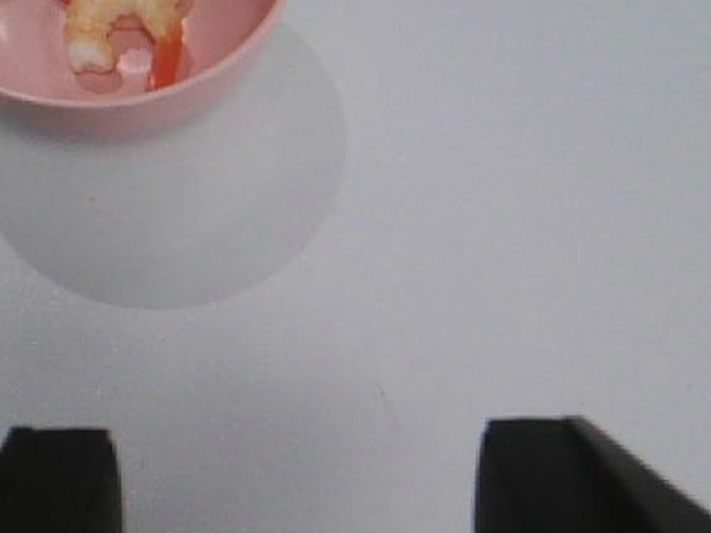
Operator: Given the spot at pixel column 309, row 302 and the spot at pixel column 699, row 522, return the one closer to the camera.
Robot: The spot at pixel column 699, row 522
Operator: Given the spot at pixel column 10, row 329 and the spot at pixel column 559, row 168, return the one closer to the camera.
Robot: The spot at pixel column 10, row 329
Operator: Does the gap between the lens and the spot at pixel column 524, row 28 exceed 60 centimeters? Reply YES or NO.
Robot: NO
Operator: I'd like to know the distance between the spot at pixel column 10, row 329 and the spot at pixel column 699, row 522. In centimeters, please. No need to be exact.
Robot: 25 centimeters
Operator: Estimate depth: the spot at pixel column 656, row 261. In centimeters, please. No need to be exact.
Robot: 34 centimeters
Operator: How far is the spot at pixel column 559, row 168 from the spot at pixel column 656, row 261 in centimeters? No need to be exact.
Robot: 5 centimeters
